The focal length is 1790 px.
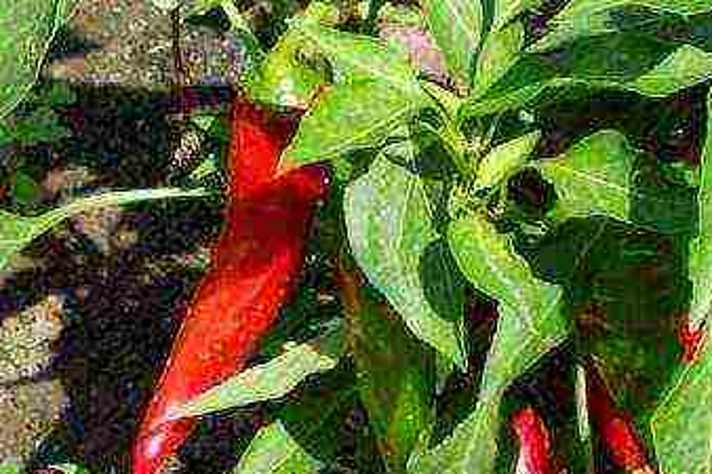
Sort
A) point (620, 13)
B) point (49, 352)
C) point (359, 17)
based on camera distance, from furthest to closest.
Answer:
point (49, 352) → point (359, 17) → point (620, 13)

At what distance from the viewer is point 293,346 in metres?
2.00

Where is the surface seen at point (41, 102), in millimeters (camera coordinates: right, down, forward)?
(-448, -192, 2545)

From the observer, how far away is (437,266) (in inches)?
65.5

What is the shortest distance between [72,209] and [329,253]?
309mm

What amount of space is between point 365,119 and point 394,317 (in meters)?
0.31

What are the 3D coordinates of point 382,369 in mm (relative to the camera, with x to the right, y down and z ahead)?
(27, 138, 1860)

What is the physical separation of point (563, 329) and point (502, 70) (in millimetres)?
266

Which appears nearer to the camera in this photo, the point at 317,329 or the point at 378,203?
the point at 378,203

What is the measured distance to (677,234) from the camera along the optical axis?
165cm

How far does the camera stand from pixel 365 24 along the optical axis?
6.33 feet

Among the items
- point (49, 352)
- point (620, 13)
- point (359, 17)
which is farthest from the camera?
point (49, 352)

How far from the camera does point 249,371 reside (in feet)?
6.35

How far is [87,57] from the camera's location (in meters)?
2.73

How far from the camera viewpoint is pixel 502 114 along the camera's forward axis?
1.82 meters

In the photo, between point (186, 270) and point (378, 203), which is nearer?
point (378, 203)

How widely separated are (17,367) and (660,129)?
986mm

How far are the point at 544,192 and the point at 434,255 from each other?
57 cm

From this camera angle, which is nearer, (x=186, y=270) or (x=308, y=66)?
(x=308, y=66)

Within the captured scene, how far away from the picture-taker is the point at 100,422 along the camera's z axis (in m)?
2.39

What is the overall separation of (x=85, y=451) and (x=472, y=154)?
2.85 ft

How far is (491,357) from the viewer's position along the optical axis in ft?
5.49

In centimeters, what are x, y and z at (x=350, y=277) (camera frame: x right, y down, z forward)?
(-1, 4, 186)
